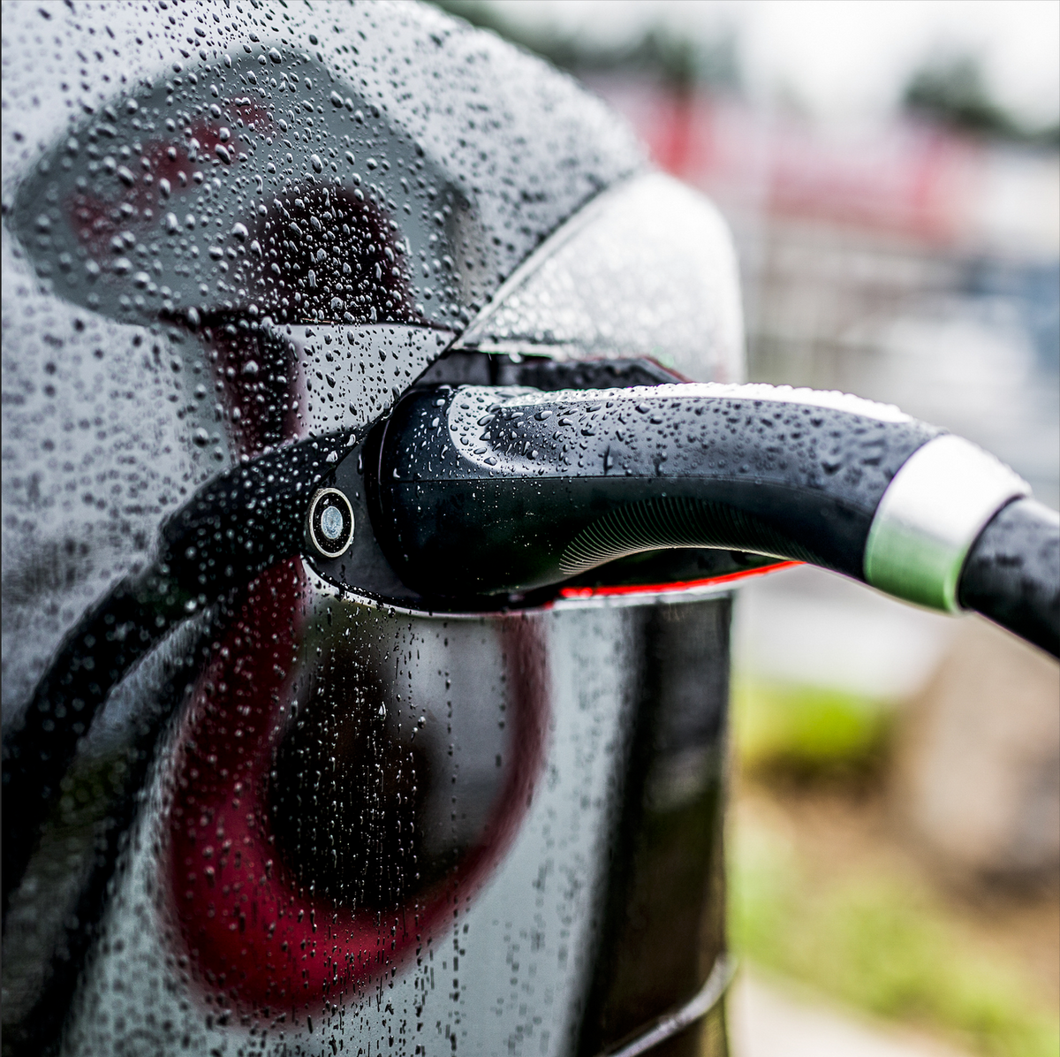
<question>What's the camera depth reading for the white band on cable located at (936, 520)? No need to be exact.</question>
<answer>0.43 metres</answer>
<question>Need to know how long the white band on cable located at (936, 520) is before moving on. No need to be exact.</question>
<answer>0.04 metres</answer>
